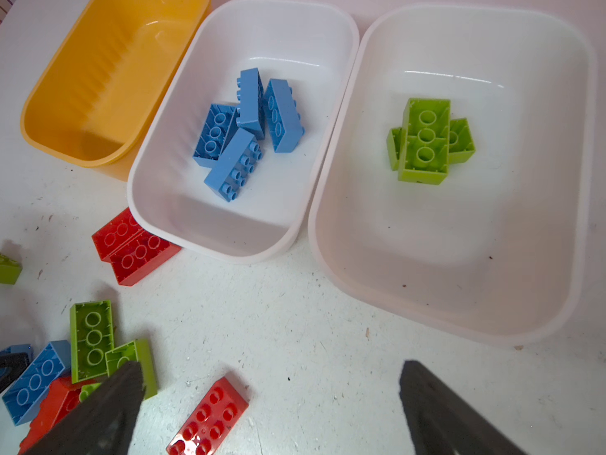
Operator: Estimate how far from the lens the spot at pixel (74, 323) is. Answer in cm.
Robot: 23.5 cm
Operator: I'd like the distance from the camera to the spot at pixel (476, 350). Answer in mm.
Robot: 240 mm
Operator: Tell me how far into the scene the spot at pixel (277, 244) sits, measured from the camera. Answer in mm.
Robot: 207 mm
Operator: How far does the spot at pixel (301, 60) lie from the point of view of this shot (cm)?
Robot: 31.2 cm
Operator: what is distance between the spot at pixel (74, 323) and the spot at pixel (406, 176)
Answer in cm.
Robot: 31.6 cm
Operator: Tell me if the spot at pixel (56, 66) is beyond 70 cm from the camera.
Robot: No
